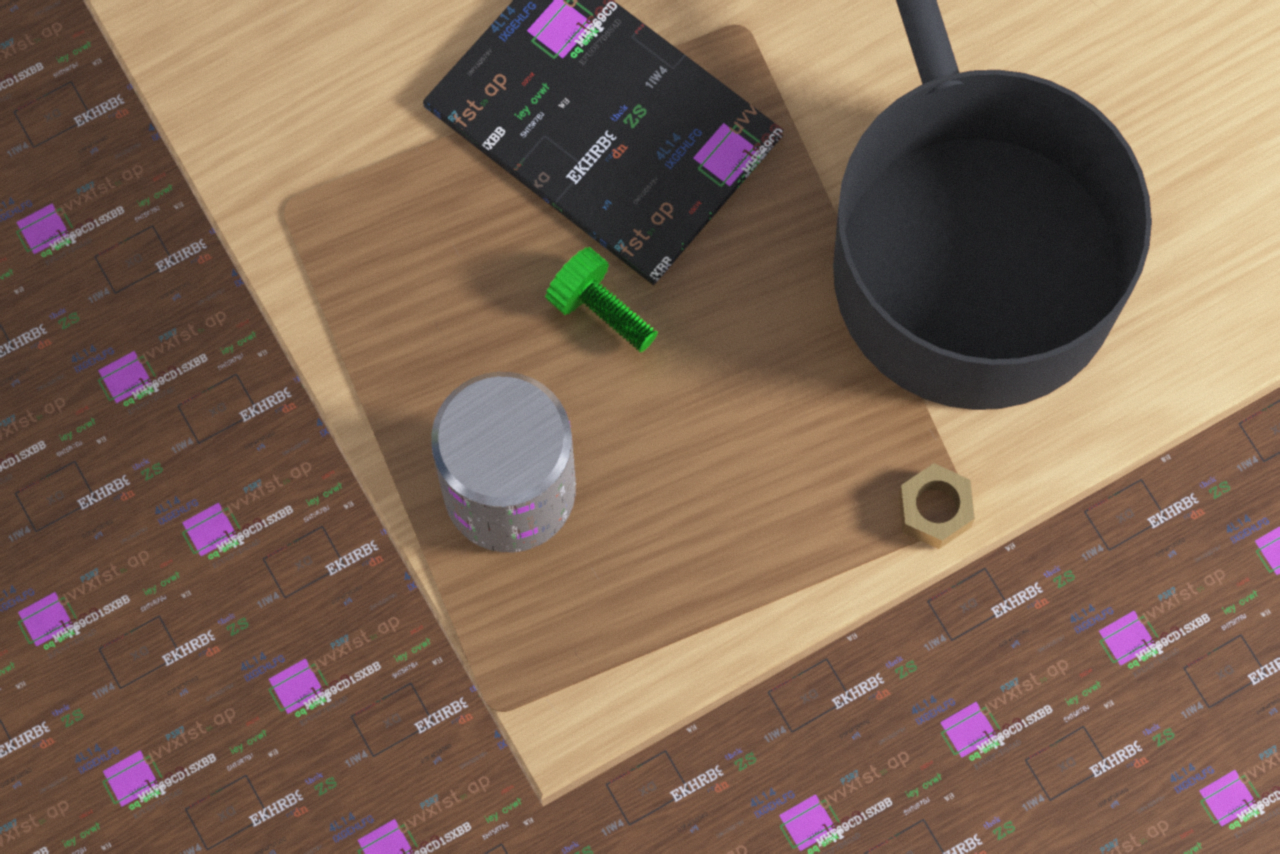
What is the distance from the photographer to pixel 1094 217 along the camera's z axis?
1807 mm

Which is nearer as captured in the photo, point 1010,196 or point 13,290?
point 1010,196

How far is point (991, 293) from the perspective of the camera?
5.888 ft

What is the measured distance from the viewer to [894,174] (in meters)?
1.815

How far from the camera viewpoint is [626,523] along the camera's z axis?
5.781 ft

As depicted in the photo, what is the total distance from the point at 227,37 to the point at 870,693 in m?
0.958

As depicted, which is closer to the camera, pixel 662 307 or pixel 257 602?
pixel 662 307

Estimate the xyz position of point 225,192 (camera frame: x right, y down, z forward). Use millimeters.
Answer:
(-239, -135, 1820)

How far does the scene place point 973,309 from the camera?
1792 millimetres

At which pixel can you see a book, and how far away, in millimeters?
[605, 124], 1817 millimeters

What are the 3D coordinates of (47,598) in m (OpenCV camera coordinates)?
(-0.488, 0.141, 2.601)

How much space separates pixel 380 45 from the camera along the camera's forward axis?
6.052 feet

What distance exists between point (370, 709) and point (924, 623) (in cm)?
45.9

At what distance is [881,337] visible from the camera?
172.9 cm

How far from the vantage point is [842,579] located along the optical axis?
5.760 ft

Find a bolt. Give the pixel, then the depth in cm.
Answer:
[591, 293], 177.3 cm

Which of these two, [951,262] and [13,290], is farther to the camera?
[13,290]

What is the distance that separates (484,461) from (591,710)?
6.59 inches

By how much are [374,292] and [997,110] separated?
36.8cm
